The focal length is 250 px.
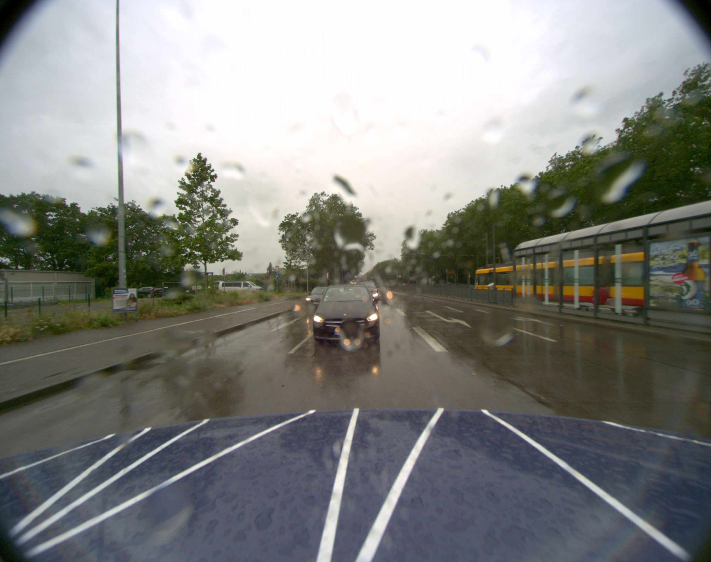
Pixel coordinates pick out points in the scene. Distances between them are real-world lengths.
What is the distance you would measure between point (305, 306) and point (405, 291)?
21447 millimetres

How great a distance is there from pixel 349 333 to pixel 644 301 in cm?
815

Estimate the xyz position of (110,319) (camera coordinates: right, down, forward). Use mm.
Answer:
(-8888, 1272, 8997)

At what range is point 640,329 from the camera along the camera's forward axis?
712cm

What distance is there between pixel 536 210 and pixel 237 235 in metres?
40.1

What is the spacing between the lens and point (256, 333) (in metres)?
8.68

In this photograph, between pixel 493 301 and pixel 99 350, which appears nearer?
pixel 99 350

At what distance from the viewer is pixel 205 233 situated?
13490 mm

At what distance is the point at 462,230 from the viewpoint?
5652 cm

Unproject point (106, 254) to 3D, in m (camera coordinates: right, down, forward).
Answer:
(-36.06, -4.15, 35.91)

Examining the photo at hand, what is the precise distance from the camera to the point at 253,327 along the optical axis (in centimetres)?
1002

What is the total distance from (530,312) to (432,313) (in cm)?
422

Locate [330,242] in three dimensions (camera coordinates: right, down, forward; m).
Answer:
(-4.07, -6.34, 38.80)

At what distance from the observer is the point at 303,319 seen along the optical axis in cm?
1212

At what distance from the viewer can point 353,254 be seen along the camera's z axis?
169 feet

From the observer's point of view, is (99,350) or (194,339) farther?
(194,339)

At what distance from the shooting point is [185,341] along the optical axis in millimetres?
7200

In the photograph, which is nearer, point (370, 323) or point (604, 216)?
point (370, 323)

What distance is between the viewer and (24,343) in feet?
20.4

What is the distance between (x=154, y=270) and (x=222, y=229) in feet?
125

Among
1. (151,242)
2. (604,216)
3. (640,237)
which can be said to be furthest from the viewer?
(151,242)

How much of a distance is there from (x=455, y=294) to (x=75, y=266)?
192 feet

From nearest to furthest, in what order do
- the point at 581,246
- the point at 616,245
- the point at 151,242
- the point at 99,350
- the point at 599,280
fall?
the point at 99,350 < the point at 616,245 < the point at 599,280 < the point at 581,246 < the point at 151,242
